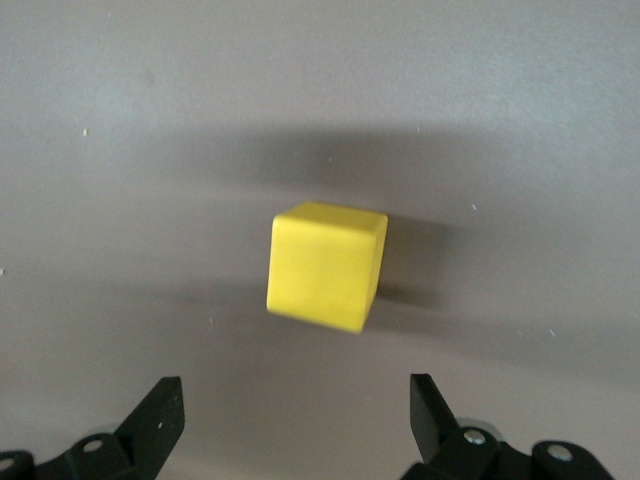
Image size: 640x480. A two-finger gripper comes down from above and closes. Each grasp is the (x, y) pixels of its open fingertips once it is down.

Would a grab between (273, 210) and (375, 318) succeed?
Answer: Yes

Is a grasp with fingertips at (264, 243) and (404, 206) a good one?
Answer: Yes

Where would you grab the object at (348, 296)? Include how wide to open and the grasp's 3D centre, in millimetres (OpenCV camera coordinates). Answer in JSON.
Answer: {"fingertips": [[262, 242], [410, 276]], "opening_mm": 86, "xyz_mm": [6, 10, 217]}

